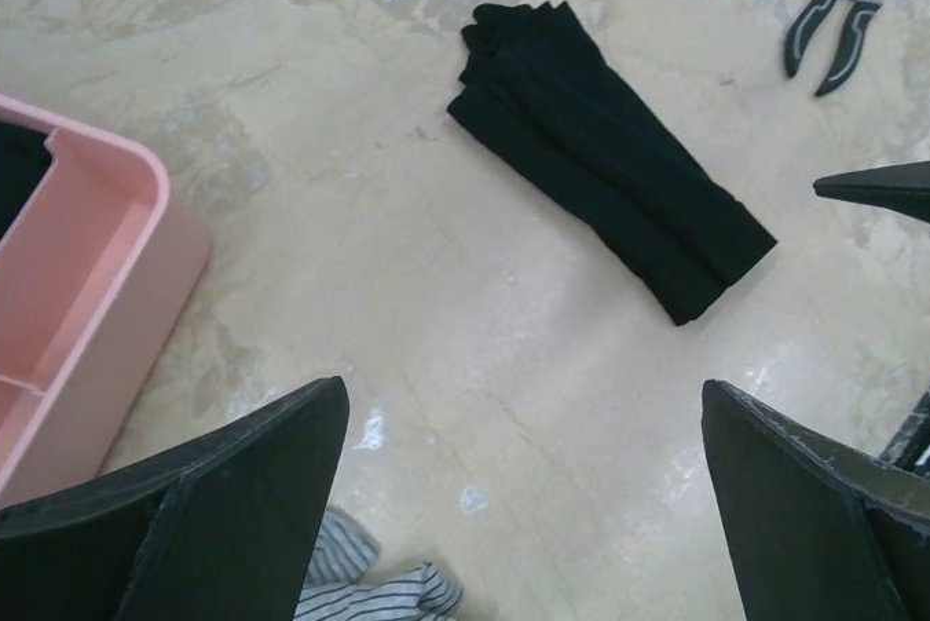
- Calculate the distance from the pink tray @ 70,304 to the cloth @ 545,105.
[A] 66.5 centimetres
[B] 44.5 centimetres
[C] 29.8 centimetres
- C
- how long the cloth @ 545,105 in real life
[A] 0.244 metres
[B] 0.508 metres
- A
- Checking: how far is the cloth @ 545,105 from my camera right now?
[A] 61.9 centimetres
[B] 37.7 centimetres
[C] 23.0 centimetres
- B
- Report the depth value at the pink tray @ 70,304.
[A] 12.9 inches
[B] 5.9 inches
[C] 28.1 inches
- A
